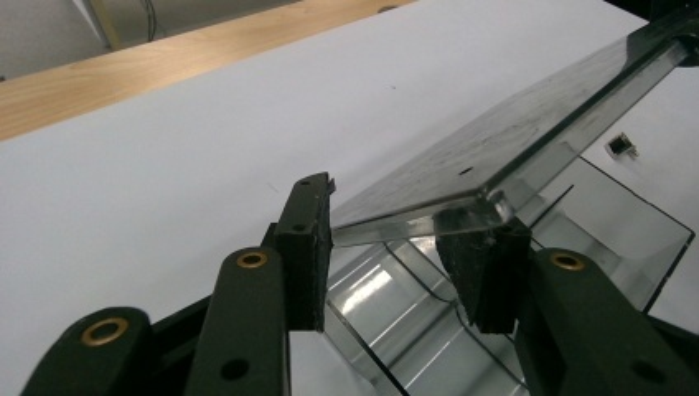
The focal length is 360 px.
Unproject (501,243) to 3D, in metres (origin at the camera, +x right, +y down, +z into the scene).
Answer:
(0.032, 0.009, 0.074)

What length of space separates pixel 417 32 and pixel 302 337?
1.085 feet

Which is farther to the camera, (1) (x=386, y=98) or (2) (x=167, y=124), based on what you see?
(1) (x=386, y=98)

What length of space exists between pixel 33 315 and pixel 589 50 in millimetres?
519

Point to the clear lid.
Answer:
(495, 149)

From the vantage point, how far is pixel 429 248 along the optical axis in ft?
0.728

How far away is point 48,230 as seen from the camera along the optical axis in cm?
21.1

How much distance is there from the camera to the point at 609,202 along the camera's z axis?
22.2cm

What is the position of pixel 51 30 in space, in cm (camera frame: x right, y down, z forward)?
(-117.6, -66.3, 140.4)

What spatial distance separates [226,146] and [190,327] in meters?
0.210

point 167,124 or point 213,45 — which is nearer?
point 167,124

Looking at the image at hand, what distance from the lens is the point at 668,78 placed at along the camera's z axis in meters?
0.364

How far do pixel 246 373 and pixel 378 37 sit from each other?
0.374m

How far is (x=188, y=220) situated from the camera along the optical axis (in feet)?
0.728

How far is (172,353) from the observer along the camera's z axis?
6.5cm

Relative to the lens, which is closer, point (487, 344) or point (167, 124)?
point (487, 344)

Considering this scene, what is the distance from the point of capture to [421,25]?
0.389m

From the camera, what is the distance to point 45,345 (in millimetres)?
174
